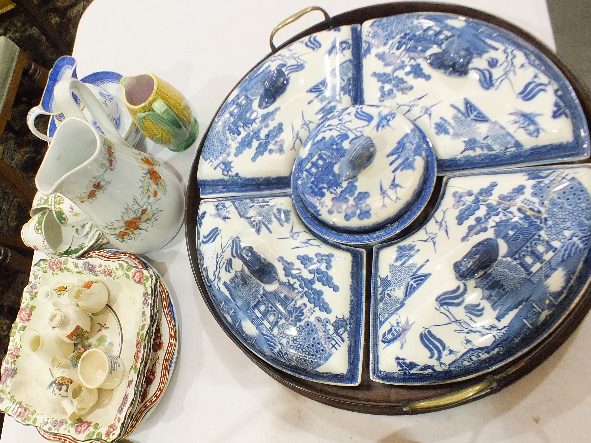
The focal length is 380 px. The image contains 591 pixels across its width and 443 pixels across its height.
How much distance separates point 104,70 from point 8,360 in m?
0.84

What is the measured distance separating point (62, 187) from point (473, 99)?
0.70 meters

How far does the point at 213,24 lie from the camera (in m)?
1.11

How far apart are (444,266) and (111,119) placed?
32.5 inches

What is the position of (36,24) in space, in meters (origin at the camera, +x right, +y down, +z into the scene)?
(-1.37, -1.04, 2.02)

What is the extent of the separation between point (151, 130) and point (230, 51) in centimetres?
36

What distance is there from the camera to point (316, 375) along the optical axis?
622mm

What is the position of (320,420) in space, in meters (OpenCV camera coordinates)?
(0.05, 0.38, 0.74)

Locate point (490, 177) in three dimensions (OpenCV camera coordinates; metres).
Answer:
(0.31, -0.07, 0.60)

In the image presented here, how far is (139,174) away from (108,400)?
0.47 meters

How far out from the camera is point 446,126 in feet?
2.07

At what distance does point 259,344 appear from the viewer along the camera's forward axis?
65 cm

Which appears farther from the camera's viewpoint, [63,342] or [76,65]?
[76,65]

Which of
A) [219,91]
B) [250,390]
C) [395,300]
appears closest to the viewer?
[395,300]

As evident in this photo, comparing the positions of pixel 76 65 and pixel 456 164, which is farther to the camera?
pixel 76 65

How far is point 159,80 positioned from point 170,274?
0.44 metres

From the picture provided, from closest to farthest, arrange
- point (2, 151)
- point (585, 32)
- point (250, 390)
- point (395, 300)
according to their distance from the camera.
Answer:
point (395, 300) → point (250, 390) → point (585, 32) → point (2, 151)

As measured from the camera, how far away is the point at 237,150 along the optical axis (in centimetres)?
73

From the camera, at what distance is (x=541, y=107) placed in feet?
1.94

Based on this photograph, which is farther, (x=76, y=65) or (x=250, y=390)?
(x=76, y=65)

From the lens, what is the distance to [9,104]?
164 centimetres

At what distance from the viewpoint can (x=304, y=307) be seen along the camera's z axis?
2.03ft

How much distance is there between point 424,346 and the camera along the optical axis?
555mm
